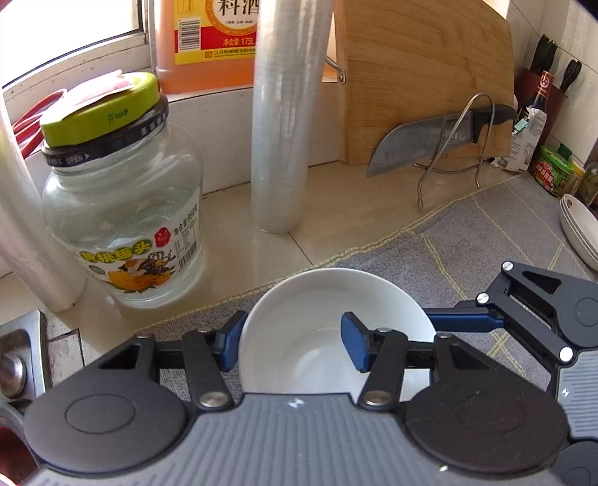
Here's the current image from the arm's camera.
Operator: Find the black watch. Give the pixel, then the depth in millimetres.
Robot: I can't tell, because I don't see any black watch.
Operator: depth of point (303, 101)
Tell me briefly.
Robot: Looks like 168 millimetres.
